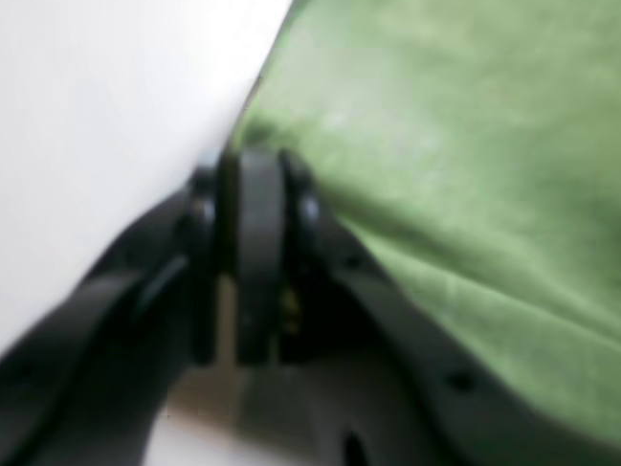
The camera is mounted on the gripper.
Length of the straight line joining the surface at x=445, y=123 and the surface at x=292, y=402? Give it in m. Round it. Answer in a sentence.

Taking depth into account, the surface at x=445, y=123 and the surface at x=292, y=402 are 0.12 m apart.

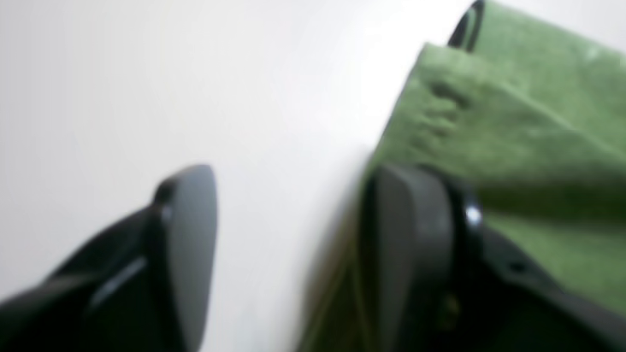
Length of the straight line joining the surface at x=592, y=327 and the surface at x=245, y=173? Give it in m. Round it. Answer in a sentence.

Taking depth into account, the surface at x=592, y=327 and the surface at x=245, y=173 are 0.11 m apart.

